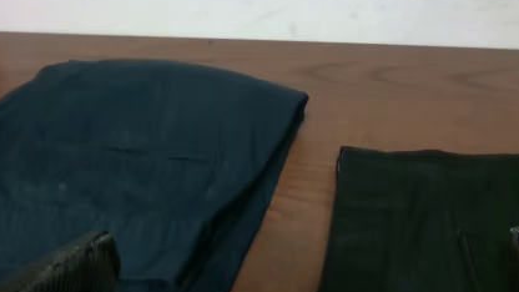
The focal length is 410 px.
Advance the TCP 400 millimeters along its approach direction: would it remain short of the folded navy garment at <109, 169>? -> no
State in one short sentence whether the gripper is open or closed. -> The gripper is open.
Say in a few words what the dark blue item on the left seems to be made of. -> Woven fabric
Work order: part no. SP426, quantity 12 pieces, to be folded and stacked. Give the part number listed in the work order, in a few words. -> SP426
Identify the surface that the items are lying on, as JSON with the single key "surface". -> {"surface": "brown wood-grain surface"}
